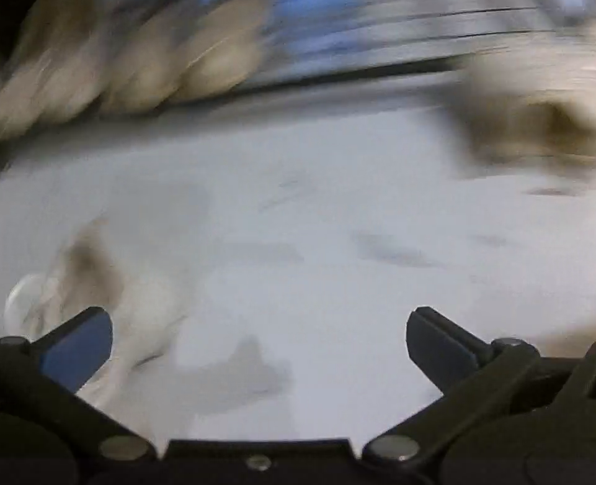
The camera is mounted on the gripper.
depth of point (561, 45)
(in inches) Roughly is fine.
14 inches
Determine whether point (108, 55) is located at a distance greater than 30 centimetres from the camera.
Yep
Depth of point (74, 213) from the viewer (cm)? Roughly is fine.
48 centimetres
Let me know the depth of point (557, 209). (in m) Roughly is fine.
0.36 metres
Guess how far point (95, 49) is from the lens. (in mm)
528 millimetres
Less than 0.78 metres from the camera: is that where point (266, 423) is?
Yep
